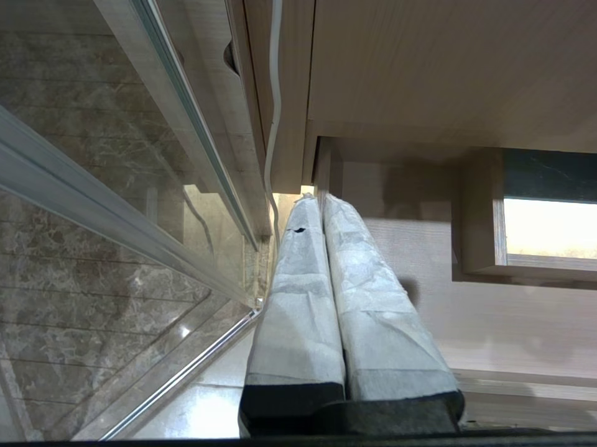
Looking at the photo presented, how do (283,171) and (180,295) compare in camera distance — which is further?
(180,295)

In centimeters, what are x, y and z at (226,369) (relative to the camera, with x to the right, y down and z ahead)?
(-14.8, 29.5, 80.7)

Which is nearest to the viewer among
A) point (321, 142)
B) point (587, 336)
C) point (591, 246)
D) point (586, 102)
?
point (586, 102)

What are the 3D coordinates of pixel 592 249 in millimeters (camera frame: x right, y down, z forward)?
(536, 48, 755)

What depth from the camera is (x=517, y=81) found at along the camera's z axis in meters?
0.387

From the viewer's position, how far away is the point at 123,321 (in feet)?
2.605

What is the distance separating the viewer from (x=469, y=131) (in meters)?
0.486

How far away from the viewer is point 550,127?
0.471 metres

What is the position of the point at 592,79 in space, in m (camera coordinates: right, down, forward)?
(0.272, -0.134, 0.384)

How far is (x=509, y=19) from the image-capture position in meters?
0.312

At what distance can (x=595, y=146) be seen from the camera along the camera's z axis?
516 mm

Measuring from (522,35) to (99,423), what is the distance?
2.846 ft

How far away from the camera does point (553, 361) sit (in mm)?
656

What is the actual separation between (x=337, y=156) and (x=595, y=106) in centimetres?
33.2

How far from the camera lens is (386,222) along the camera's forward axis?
667 mm

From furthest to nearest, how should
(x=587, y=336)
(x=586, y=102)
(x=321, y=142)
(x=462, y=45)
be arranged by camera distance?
(x=587, y=336) → (x=321, y=142) → (x=586, y=102) → (x=462, y=45)

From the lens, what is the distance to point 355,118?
0.464 m

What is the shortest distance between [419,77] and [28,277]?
819mm

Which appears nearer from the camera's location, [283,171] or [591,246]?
[283,171]

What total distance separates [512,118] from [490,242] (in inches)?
7.57

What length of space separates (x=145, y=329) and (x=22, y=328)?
240mm

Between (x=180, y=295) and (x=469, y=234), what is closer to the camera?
(x=469, y=234)

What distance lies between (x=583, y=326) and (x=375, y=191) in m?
0.405
